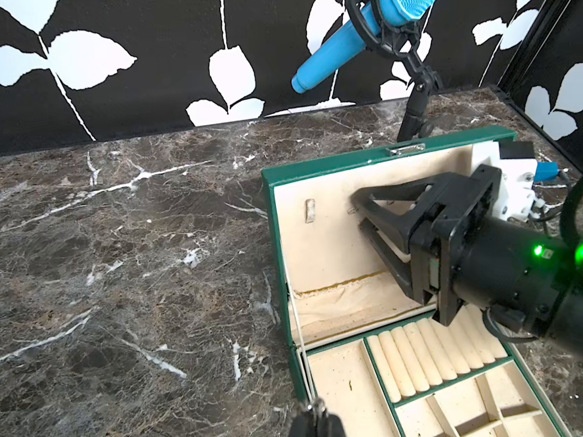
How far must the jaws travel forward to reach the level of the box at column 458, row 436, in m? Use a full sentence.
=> For the fingertips to be even with the box at column 458, row 436, the arm must advance 0.132 meters.
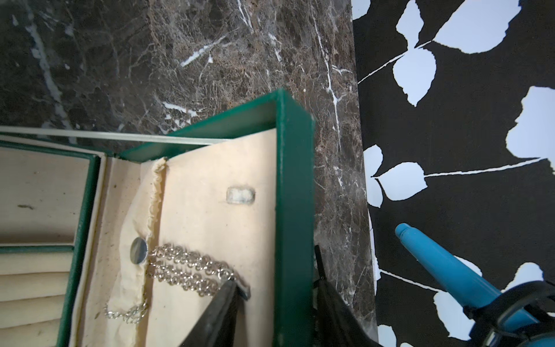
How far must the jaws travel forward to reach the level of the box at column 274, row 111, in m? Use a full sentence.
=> For the fingertips to be even with the box at column 274, row 111, the arm must advance 0.021 meters.
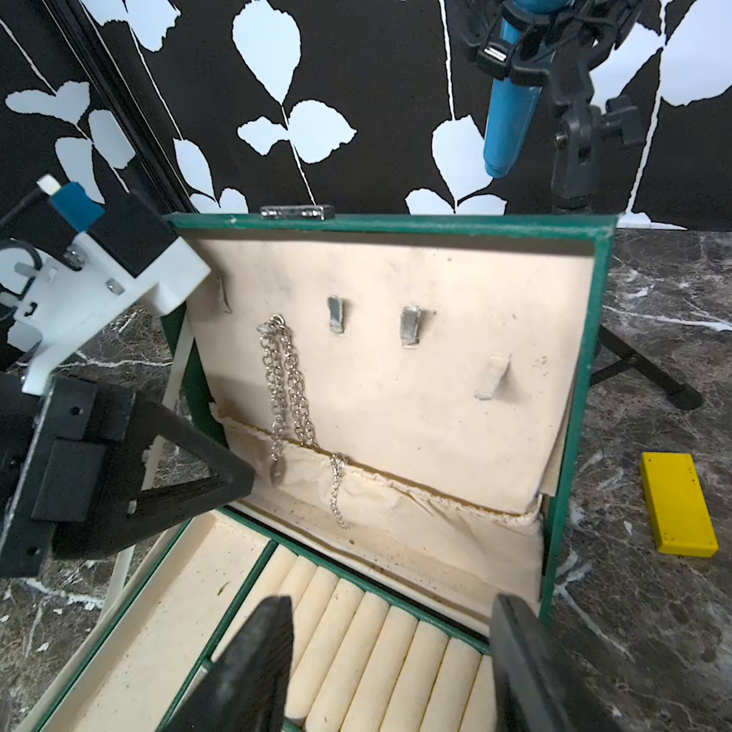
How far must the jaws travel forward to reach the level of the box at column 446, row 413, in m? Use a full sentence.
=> For the fingertips to be even with the box at column 446, row 413, the arm must advance 0.097 meters.
